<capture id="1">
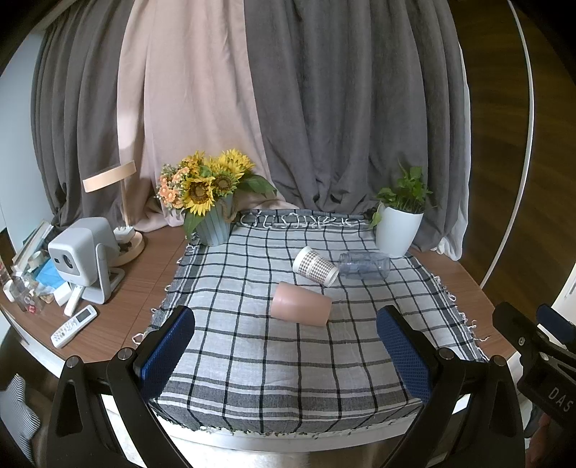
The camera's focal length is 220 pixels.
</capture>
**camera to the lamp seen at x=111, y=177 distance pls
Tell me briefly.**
42.4 cm from the camera.

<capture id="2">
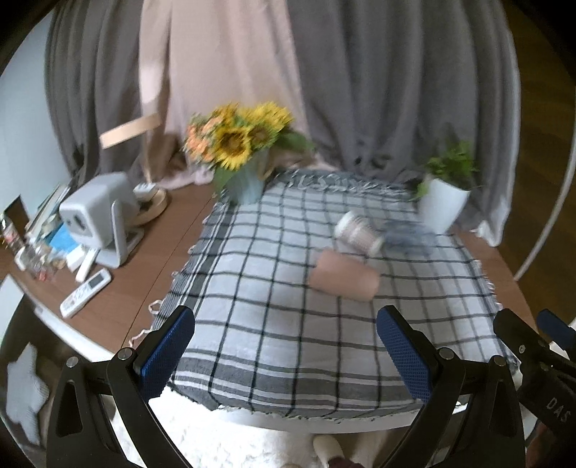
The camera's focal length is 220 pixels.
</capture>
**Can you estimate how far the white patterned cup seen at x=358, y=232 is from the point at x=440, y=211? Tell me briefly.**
That's roughly 27.3 cm.

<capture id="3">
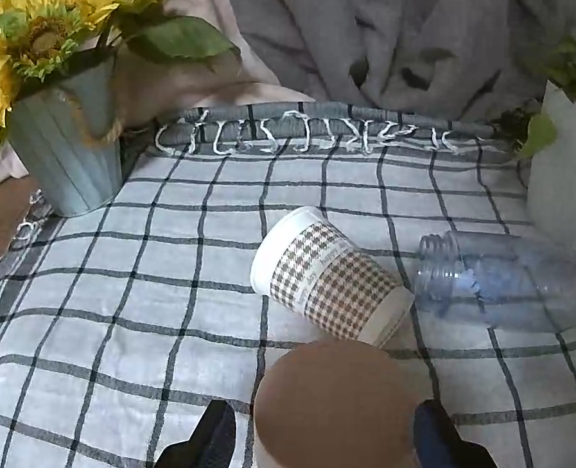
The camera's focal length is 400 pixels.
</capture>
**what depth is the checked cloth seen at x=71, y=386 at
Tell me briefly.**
Close to 23.8 cm.

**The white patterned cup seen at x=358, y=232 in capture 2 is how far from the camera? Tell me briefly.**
43.3 cm or so.

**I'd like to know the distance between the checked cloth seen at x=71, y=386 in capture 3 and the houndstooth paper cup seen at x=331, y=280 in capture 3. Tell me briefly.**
~20.0 cm

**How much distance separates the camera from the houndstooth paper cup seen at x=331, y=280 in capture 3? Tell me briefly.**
I'd estimate 23.7 cm.

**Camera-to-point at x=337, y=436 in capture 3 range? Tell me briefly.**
About 11.4 cm from the camera.

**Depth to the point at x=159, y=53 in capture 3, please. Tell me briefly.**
Somewhere near 37.6 cm.

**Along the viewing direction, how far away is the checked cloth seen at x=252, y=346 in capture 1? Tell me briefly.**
Approximately 37.0 cm.

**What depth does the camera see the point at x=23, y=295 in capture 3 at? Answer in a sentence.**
The camera is 31.6 cm from the point at x=23, y=295 in capture 3.

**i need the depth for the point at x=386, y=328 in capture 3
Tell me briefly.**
Approximately 22.8 cm.

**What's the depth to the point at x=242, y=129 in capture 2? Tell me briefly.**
40.4 cm from the camera.

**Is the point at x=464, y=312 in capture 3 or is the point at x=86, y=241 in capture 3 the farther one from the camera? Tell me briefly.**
I think the point at x=86, y=241 in capture 3.

